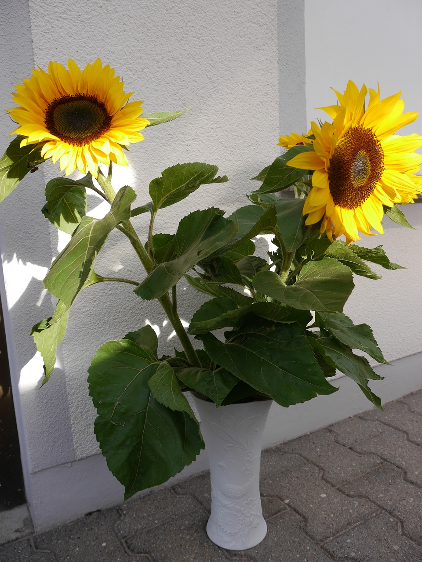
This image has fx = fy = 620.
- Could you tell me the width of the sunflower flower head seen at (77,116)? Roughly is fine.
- Approximately 196 mm
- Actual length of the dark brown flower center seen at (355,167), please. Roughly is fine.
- Approximately 117 mm
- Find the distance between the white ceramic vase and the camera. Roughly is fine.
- Approximately 1128 mm
